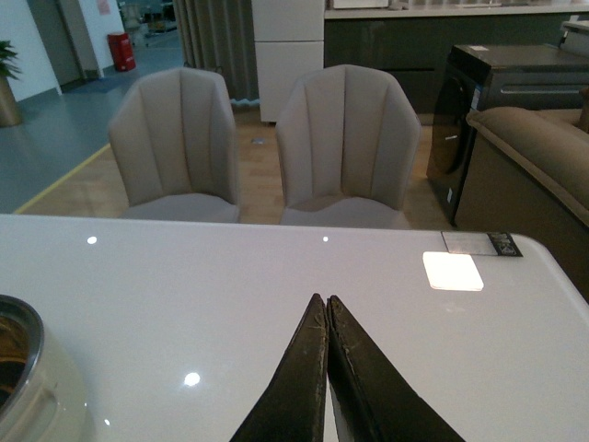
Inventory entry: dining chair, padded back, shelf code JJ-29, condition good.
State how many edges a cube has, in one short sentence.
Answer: A cube has 12 edges.
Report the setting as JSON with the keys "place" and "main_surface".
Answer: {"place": "an indoor room with furniture and appliances", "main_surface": "a glossy white table"}
Estimate the extra distance from the camera to pixel <308, 171> compared with pixel <294, 383>. (in cm)
Answer: 115.4
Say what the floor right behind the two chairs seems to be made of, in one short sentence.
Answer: It seems to be made of wood or a wood-look material.
What's the 3D distance the pot at pixel <28, 387> to pixel <525, 250>, in cm?
Answer: 78.4
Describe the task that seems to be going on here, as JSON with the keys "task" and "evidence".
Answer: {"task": "unclear; the gripper may be about to work at the table", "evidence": "the dark gripper tips are over the table and nothing is visibly held"}
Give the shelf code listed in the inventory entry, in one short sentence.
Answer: The shelf code is JJ-29.
